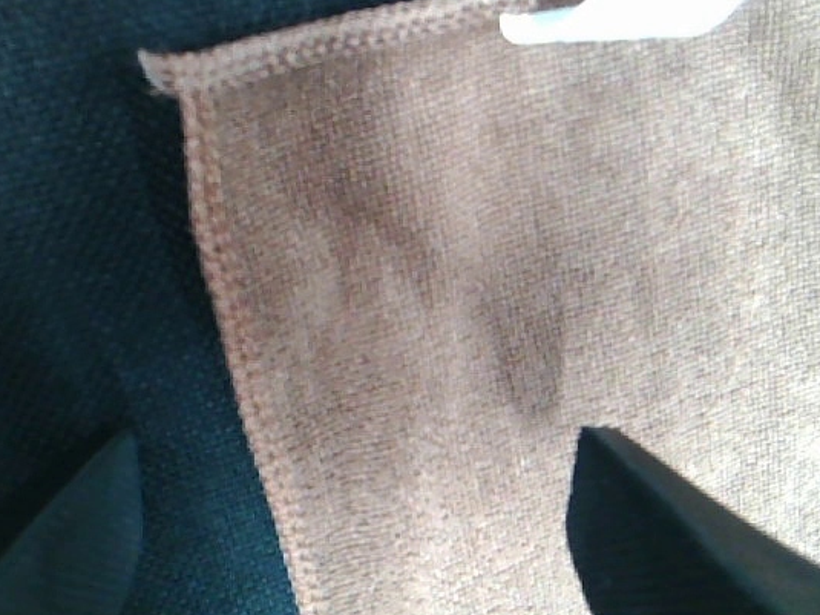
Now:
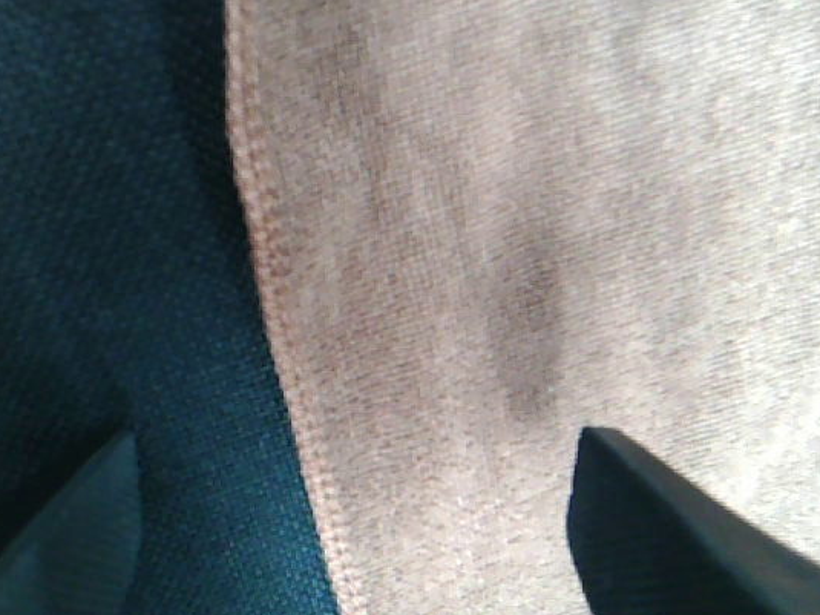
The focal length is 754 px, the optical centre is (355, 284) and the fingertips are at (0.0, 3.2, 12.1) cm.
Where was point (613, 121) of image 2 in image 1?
[571, 206]
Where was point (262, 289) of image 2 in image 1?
[234, 372]
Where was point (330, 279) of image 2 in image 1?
[303, 360]
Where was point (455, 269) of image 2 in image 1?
[426, 350]
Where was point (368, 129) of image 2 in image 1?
[336, 218]
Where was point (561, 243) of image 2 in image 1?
[527, 320]
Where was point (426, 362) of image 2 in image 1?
[400, 440]
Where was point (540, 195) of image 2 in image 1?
[504, 275]
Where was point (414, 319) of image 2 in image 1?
[387, 399]
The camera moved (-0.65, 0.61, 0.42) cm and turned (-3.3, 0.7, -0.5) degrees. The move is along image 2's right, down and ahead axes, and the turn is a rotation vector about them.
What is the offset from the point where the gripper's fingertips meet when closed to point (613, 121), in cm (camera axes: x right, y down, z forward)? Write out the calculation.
Match in image 1: (571, 206)
Lens distortion: small
Corrected for the turn = (571, 206) rotated by (3.3, -0.7, 0.5) degrees = (564, 164)
Disparity in x = 564 - 613 = -49 px
Pixels from centre = 564 - 355 = 209 px
Depth = (focal length * move right - pixels from centre * move ahead) / disparity = (754 * (-0.65) - 209 * 0.42) / (-49) = (-490.1 - 87.78) / (-49) = -577.88 / (-49) = 11.8 cm
Right of the camera = (x - centre x) * depth / focal length = (613 - 355) * 11.8 / 754 = 4.0 cm
Down from the camera = (y - centre y) * depth / focal length = (121 - 284) * 11.8 / 754 = -2.6 cm
Offset = (right, down, depth) - fingertips = (4.0, -2.6, 11.8) - (0.0, 3.2, 12.1) = (4.0, -5.8, -0.3) cm
Would the fingertips close on that exact spot? no
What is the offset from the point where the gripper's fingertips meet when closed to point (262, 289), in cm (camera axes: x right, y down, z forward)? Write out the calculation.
Match in image 1: (234, 372)
Lens distortion: small
Corrected for the turn = (234, 372) rotated by (3.3, -0.7, 0.5) degrees = (225, 327)
Disparity in y = 327 - 289 = 38 px
Pixels from centre = 327 - 284 = 43 px
Depth = (focal length * move down - pixels from centre * move ahead) / disparity = (754 * 0.61 - 43 * 0.42) / 38 = (459.94 - 18.06) / 38 = 441.88 / 38 = 11.6 cm
Right of the camera = (x - centre x) * depth / focal length = (262 - 355) * 11.6 / 754 = -1.4 cm
Down from the camera = (y - centre y) * depth / focal length = (289 - 284) * 11.6 / 754 = 0.1 cm
Offset = (right, down, depth) - fingertips = (-1.4, 0.1, 11.6) - (0.0, 3.2, 12.1) = (-1.4, -3.1, -0.5) cm
Would the fingertips close on that exact spot? no
